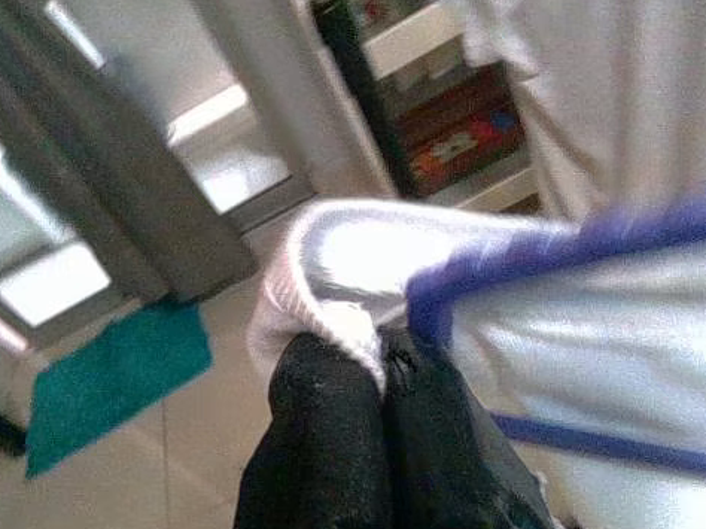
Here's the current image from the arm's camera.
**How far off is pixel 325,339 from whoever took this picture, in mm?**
Maybe 79 mm.

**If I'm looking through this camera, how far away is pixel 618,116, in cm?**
Its depth is about 61 cm.

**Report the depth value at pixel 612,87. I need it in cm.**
About 59 cm from the camera.

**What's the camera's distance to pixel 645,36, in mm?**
Roughly 537 mm from the viewpoint.

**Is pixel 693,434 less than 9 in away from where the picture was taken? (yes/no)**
yes

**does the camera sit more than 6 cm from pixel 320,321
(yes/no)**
yes

